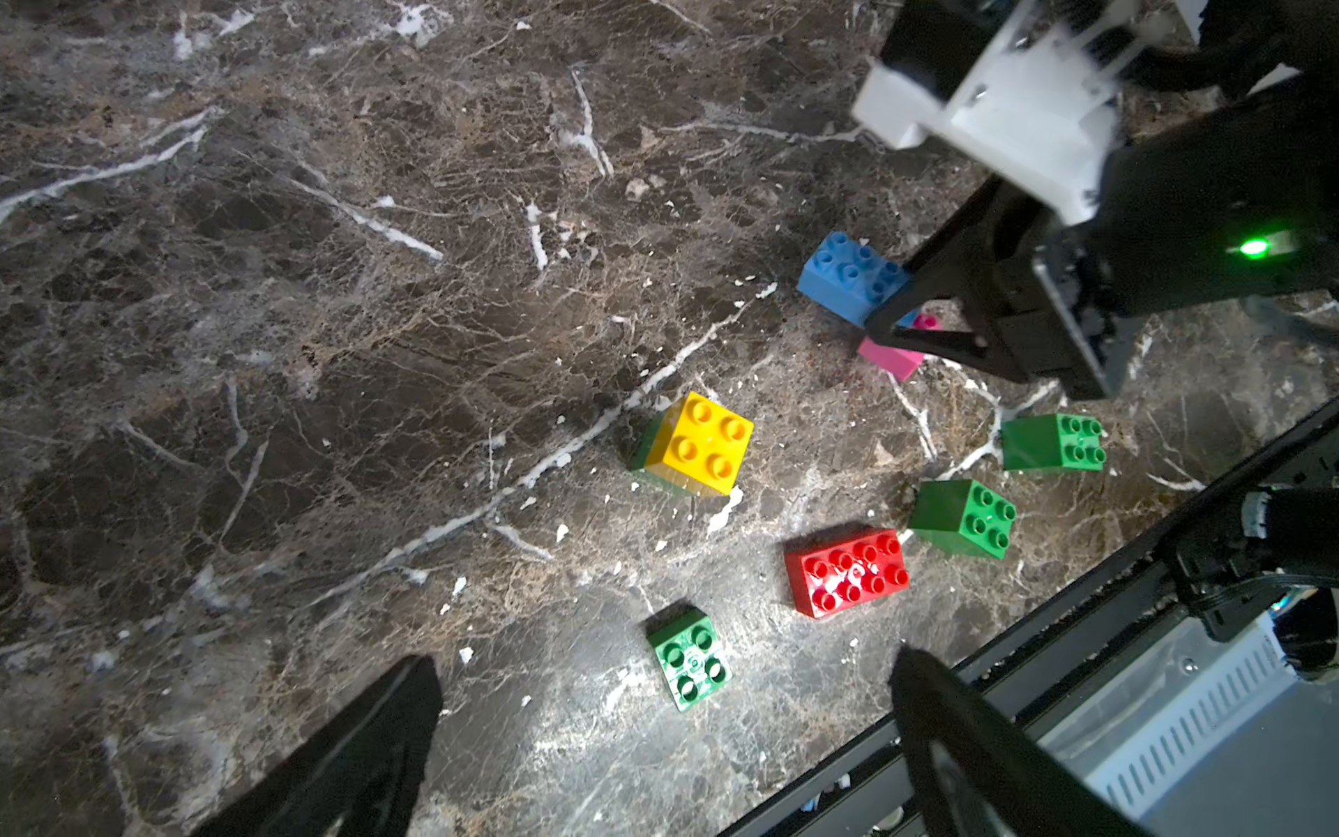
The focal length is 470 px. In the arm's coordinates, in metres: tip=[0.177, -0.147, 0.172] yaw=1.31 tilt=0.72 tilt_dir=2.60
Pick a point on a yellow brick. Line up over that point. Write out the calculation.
Yellow brick: at (704, 437)
Where the gripper would land: (585, 577)
Gap right in the picture: about 0.040 m
Gap up in the picture: about 0.059 m
Picture right, in the arm's axes = (cos(yaw), sin(yaw)) = (cos(1.31), sin(1.31)) = (0.258, 0.966)
Picture up, in the arm's axes = (-sin(yaw), cos(yaw)) = (-0.966, 0.258)
Move = gap right * picture right + gap up * picture up = 0.040 * (0.258, 0.966) + 0.059 * (-0.966, 0.258) = (-0.047, 0.054) m
New position = tip + move = (0.177, -0.147) + (-0.047, 0.054) = (0.130, -0.093) m
Distance to move = sqrt((-0.047)^2 + 0.054^2) = 0.072 m
Lined up before moving (within 0.02 m)? 0.072 >= 0.02, so no
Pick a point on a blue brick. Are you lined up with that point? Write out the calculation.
Blue brick: at (848, 280)
Where the gripper would land: (585, 577)
Gap right in the picture: about 0.123 m
Gap up in the picture: about 0.139 m
Picture right, in the arm's axes = (cos(yaw), sin(yaw)) = (cos(1.31), sin(1.31)) = (0.258, 0.966)
Picture up, in the arm's axes = (-sin(yaw), cos(yaw)) = (-0.966, 0.258)
Move = gap right * picture right + gap up * picture up = 0.123 * (0.258, 0.966) + 0.139 * (-0.966, 0.258) = (-0.103, 0.155) m
New position = tip + move = (0.177, -0.147) + (-0.103, 0.155) = (0.074, 0.008) m
Distance to move = sqrt((-0.103)^2 + 0.155^2) = 0.186 m
Lined up (within 0.02 m)? 0.186 >= 0.02, so no
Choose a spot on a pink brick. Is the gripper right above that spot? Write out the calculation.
Pink brick: at (904, 370)
Where the gripper would land: (585, 577)
Gap right in the picture: about 0.189 m
Gap up in the picture: about 0.111 m
Picture right, in the arm's axes = (cos(yaw), sin(yaw)) = (cos(1.31), sin(1.31)) = (0.258, 0.966)
Picture up, in the arm's axes = (-sin(yaw), cos(yaw)) = (-0.966, 0.258)
Move = gap right * picture right + gap up * picture up = 0.189 * (0.258, 0.966) + 0.111 * (-0.966, 0.258) = (-0.058, 0.211) m
New position = tip + move = (0.177, -0.147) + (-0.058, 0.211) = (0.119, 0.064) m
Distance to move = sqrt((-0.058)^2 + 0.211^2) = 0.219 m
Lined up (within 0.02 m)? 0.219 >= 0.02, so no
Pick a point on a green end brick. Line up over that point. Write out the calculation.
Green end brick: at (964, 515)
Where the gripper would land: (585, 577)
Gap right in the picture: about 0.207 m
Gap up in the picture: about 0.030 m
Picture right, in the arm's axes = (cos(yaw), sin(yaw)) = (cos(1.31), sin(1.31)) = (0.258, 0.966)
Picture up, in the arm's axes = (-sin(yaw), cos(yaw)) = (-0.966, 0.258)
Move = gap right * picture right + gap up * picture up = 0.207 * (0.258, 0.966) + 0.030 * (-0.966, 0.258) = (0.024, 0.208) m
New position = tip + move = (0.177, -0.147) + (0.024, 0.208) = (0.201, 0.061) m
Distance to move = sqrt(0.024^2 + 0.208^2) = 0.209 m
Lined up before moving (within 0.02 m)? 0.209 >= 0.02, so no
